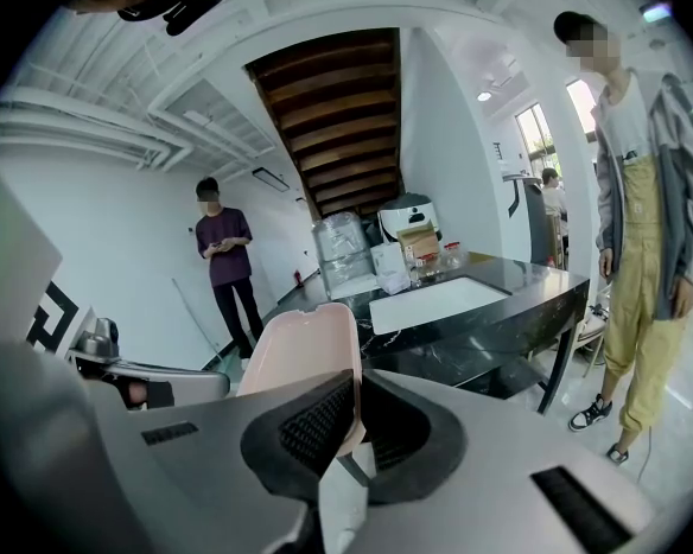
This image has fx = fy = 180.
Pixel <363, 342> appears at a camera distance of 0.442 meters.
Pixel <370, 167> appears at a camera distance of 2.130 meters.
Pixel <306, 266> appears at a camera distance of 5.278 meters.
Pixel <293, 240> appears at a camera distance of 4.666 meters.
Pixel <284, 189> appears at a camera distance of 3.481 meters.
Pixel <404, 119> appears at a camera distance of 1.576 meters.
